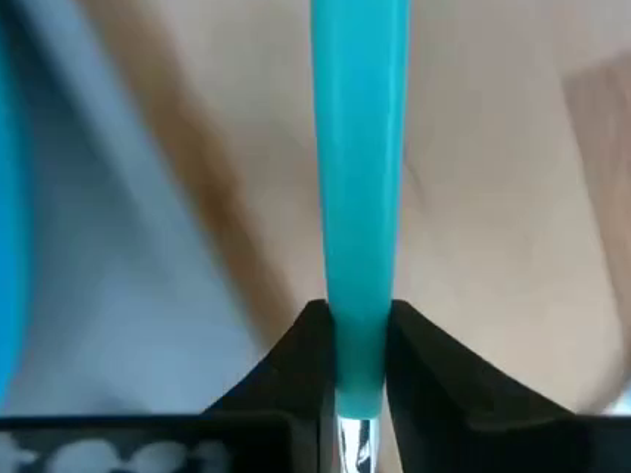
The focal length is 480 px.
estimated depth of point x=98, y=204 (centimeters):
13.5
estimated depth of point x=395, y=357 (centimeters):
9.1
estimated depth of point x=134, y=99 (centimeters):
12.8
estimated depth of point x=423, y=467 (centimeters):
7.8
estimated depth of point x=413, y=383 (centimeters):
8.1
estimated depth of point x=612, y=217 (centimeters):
13.4
